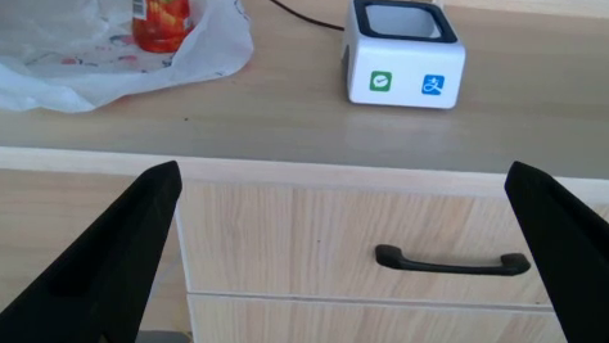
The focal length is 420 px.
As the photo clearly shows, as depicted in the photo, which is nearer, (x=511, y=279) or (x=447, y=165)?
(x=447, y=165)

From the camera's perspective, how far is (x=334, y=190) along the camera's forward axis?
1.054ft

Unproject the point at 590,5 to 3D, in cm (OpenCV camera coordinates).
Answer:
(49.0, -28.3, 72.1)

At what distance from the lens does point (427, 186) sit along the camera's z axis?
312 millimetres

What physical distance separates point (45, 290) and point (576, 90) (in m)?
0.522

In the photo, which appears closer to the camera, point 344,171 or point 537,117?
point 344,171

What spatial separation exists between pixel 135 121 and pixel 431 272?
26.7cm

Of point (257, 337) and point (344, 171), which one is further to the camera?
point (257, 337)

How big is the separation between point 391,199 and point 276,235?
0.322 feet

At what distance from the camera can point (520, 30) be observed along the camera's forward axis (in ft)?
2.098

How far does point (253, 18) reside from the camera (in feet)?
1.934

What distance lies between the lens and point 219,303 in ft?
1.313

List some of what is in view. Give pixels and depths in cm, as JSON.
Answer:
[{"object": "drawer", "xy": [419, 229], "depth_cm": 34.1}]

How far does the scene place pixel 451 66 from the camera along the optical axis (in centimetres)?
36.4

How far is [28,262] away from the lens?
1.092m

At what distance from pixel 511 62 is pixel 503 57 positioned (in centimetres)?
1.6

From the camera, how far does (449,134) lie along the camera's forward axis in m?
0.353

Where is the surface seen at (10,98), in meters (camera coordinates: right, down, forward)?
(-0.199, -0.049, 0.295)
